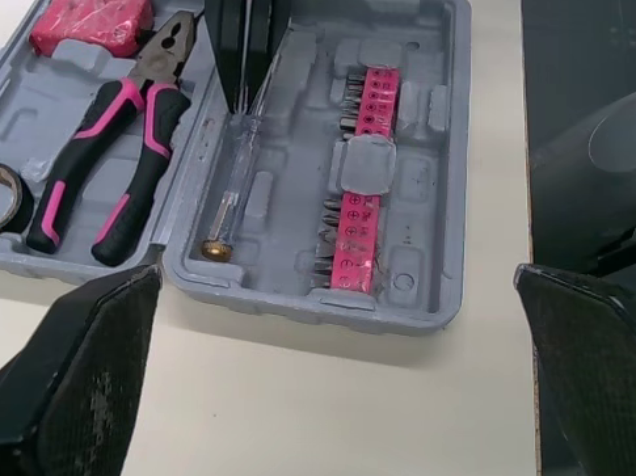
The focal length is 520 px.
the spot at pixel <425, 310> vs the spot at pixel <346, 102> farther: spot at pixel <346, 102>
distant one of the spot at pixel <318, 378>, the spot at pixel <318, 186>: spot at pixel <318, 186>
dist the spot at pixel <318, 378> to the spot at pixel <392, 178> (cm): 9
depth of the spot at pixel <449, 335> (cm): 21
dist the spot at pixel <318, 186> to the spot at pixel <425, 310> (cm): 7
